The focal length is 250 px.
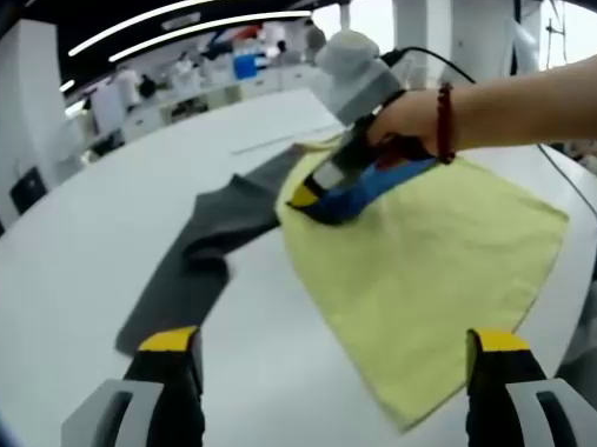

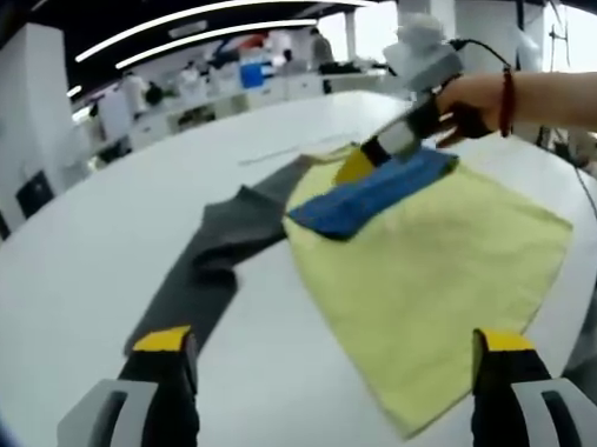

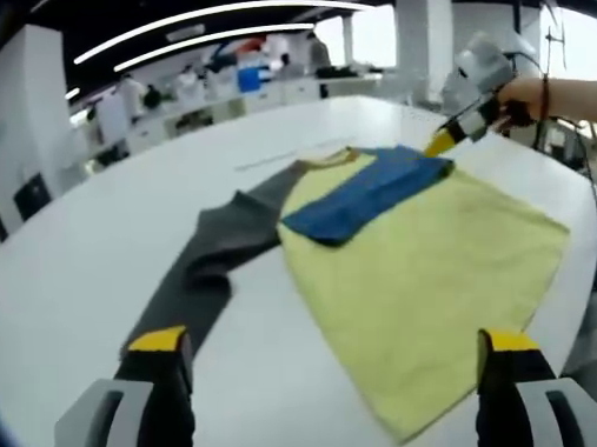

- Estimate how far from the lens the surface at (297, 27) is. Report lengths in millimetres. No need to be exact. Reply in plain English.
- Close to 4950 mm.
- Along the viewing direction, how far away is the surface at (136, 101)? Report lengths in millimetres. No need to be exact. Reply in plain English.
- Around 3149 mm.
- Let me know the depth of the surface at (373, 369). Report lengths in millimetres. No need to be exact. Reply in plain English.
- Roughly 152 mm from the viewpoint.
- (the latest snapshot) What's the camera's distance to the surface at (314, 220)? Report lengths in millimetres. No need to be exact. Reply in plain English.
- The depth is 296 mm.
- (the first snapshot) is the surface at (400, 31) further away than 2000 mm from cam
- Yes.
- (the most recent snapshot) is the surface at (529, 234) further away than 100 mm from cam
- Yes.
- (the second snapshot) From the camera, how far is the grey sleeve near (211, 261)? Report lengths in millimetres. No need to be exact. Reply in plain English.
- Depth: 247 mm.
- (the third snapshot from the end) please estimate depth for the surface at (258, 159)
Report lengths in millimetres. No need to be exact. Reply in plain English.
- Its depth is about 439 mm.
